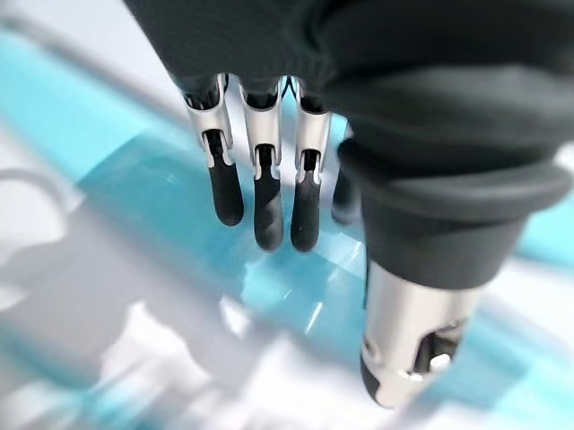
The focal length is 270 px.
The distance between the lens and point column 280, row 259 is 13 centimetres.
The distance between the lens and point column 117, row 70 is 13 centimetres.
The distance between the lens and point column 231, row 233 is 13 centimetres.
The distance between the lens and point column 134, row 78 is 13 centimetres.
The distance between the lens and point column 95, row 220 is 13 centimetres.
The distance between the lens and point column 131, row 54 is 13 centimetres.
